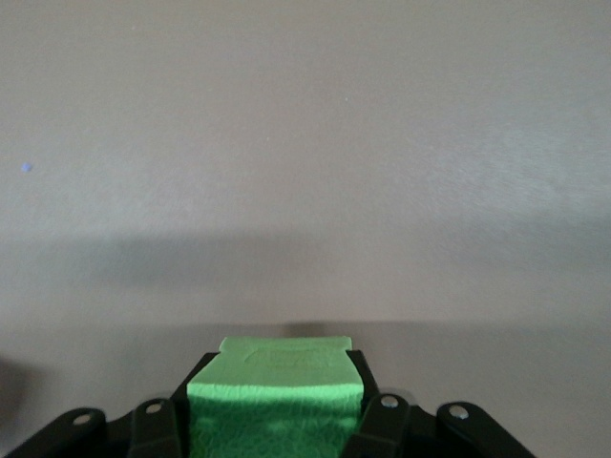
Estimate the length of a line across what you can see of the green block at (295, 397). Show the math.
Physical span ≈ 5.6 cm
Endpoints: (188, 397), (362, 397)
Span in pixels = 362 - 188 = 174 px
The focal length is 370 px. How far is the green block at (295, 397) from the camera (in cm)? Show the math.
Distance = focal length * physical span / span in pixels = 370 * 5.6 / 174 = 11.9 cm
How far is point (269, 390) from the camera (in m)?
0.12
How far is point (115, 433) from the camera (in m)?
0.11
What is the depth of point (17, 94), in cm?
23.4
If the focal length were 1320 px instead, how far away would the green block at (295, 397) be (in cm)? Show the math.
Distance = focal length * physical span / span in pixels = 1320 * 5.6 / 174 = 42.5 cm
